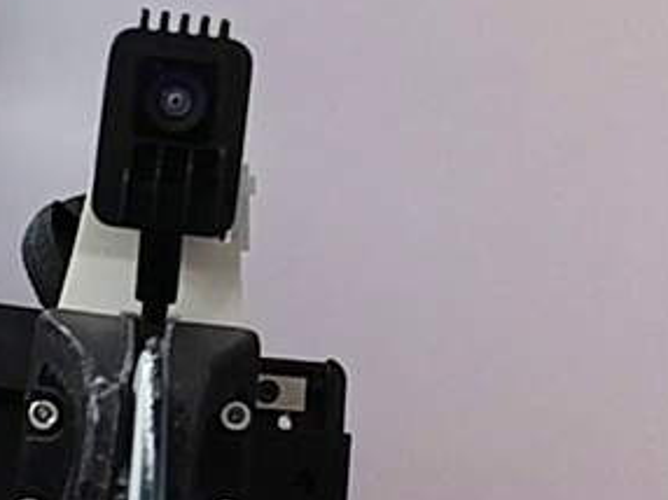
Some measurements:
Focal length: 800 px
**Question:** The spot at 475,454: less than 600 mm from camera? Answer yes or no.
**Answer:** No.

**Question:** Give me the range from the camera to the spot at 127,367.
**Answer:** 161 mm.

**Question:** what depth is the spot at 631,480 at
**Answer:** 814 mm.

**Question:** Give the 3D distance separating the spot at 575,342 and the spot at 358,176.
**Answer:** 288 mm.

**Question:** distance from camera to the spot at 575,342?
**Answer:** 814 mm.

